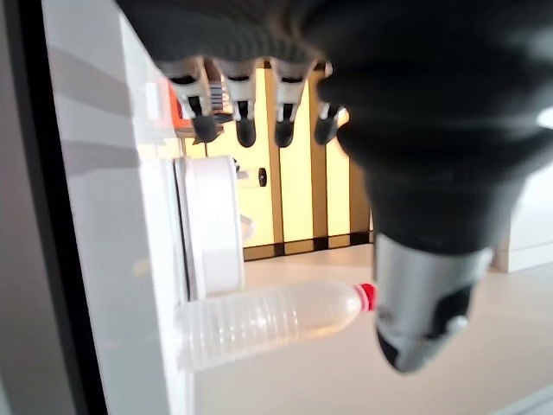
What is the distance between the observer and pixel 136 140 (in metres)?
0.138

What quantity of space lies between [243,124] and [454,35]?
0.523ft

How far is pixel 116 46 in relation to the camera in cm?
12.7

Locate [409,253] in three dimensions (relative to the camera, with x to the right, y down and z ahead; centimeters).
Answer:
(3.2, 0.8, 6.8)

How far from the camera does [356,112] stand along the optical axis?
0.061 meters

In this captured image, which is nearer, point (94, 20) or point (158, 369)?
point (94, 20)

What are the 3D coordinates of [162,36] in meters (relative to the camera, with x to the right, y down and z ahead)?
(-0.034, -0.053, 0.077)

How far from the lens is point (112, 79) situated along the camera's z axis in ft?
0.420

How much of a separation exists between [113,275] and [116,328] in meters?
0.030

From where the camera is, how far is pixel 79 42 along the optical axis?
12.1 centimetres

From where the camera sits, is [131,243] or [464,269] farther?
[131,243]

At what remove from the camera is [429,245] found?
0.212 ft

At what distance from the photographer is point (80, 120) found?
127mm

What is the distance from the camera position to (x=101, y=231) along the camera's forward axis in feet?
0.453

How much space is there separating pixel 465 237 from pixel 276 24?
0.066 meters

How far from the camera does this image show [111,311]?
146 mm

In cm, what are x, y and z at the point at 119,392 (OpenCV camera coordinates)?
(-9.3, 9.7, 15.5)

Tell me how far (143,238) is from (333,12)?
0.136 m

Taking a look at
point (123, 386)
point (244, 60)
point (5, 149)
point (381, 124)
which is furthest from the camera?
point (123, 386)

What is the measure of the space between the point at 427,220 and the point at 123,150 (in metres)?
0.139

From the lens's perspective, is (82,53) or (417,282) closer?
(417,282)

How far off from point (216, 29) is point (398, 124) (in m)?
0.053

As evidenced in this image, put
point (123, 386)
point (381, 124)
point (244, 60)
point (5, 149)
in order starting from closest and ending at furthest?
point (381, 124), point (244, 60), point (5, 149), point (123, 386)
